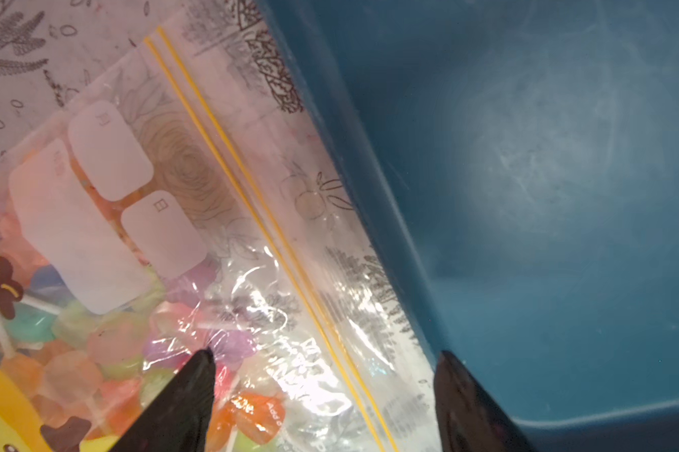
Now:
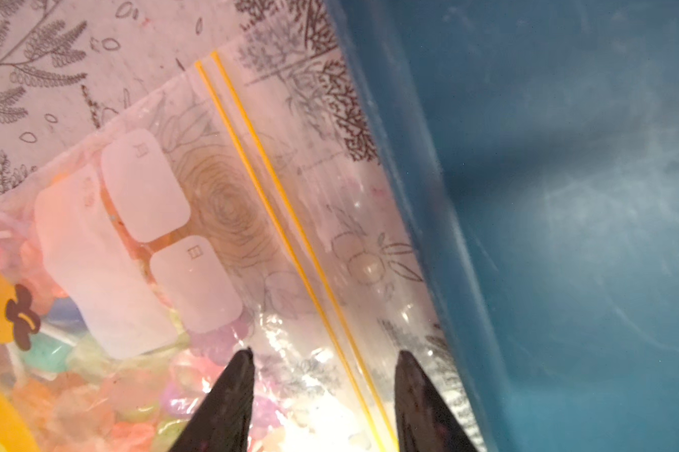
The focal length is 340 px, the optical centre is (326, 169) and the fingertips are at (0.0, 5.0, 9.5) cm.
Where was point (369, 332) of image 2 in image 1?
[318, 261]
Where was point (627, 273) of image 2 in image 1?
[502, 177]
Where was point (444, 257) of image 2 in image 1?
[367, 184]
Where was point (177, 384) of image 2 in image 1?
[156, 331]
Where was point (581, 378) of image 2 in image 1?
[483, 268]
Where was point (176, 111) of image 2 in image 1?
[133, 85]
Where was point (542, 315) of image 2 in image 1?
[447, 221]
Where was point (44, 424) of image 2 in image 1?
[36, 389]
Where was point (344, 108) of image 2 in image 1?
[276, 69]
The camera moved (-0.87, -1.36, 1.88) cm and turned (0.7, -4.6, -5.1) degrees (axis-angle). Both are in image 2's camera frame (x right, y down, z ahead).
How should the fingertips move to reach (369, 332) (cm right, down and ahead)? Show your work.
In image 1: (318, 261)
Lens distortion: small
Without the rotation = (318, 261) rotated by (-0.7, 4.6, 5.1) degrees = (337, 266)
Shift in y = 266 − 332 = -66 px
Pixels from centre = 266 − 169 = 97 px
Depth = (focal length × move down − pixels from centre × move ahead) ÷ shift = (340 × (-1.36) − 97 × 1.88) ÷ (-66) = (-462.4 − 182.36) ÷ (-66) = -644.76 ÷ (-66) = 9.8 cm
Right of the camera ≈ 1.2 cm
Down from the camera ≈ 4.4 cm
From the fingertips = (right, down, depth) − fingertips = (1.2, 4.4, 9.8) − (0.0, 5.0, 9.5) = (1.2, -0.6, 0.3) cm
Between the fingers? maybe
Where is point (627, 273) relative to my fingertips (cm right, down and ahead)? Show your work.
In image 1: (502, 177)
Lens distortion: small
Without the rotation = (502, 177) rotated by (-0.7, 4.6, 5.1) degrees = (537, 199)
Shift in x = 537 − 627 = -90 px
Pixels from centre = 537 − 326 = 211 px
Depth = (focal length × move right − pixels from centre × move ahead) ÷ shift = (340 × (-0.87) − 211 × 1.88) ÷ (-90) = (-295.8 − 396.68) ÷ (-90) = -692.48 ÷ (-90) = 7.7 cm
Right of the camera ≈ 6.8 cm
Down from the camera ≈ 2.2 cm
From the fingertips = (right, down, depth) − fingertips = (6.8, 2.2, 7.7) − (0.0, 5.0, 9.5) = (6.8, -2.8, -1.8) cm
Between the fingers? no
